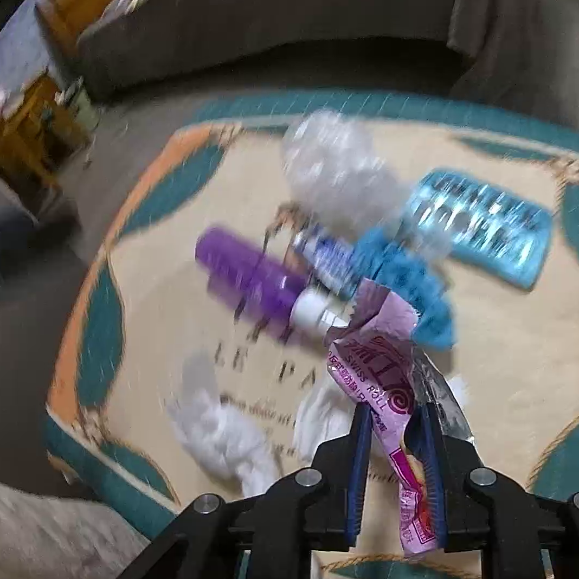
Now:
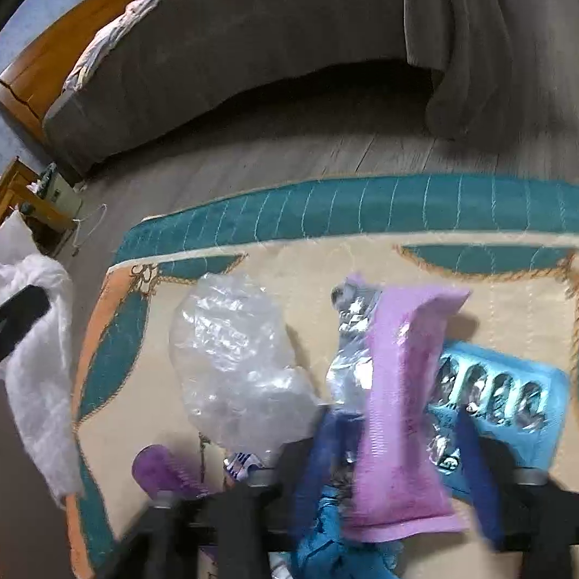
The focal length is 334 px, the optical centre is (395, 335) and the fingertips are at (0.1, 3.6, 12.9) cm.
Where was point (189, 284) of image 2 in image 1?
[275, 137]
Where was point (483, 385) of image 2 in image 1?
[499, 205]
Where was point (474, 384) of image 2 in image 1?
[493, 203]
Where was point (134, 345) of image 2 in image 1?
[202, 179]
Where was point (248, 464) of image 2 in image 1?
[319, 236]
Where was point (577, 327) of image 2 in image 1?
[558, 194]
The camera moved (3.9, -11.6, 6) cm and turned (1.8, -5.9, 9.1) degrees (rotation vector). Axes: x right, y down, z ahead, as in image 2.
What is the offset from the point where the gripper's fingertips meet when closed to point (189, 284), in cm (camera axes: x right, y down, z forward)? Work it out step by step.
In image 1: (275, 137)
Lens distortion: too large to triangulate
Depth by eye ≈ 20.5 cm
Right of the camera ≈ -14.8 cm
Down from the camera ≈ -3.6 cm
Offset = (right, down, depth) - fingertips = (-14.8, -3.6, 20.5) - (0.1, 3.6, 12.9) = (-14.9, -7.2, 7.6) cm
Would the fingertips close on that exact spot? no
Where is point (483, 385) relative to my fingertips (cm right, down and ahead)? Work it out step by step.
In image 1: (499, 205)
Lens distortion: too large to triangulate
Depth by eye ≈ 14.1 cm
Right of the camera ≈ 3.9 cm
Down from the camera ≈ 2.2 cm
Offset = (right, down, depth) - fingertips = (3.9, 2.2, 14.1) - (0.1, 3.6, 12.9) = (3.8, -1.4, 1.2) cm
Would the fingertips close on that exact spot? no
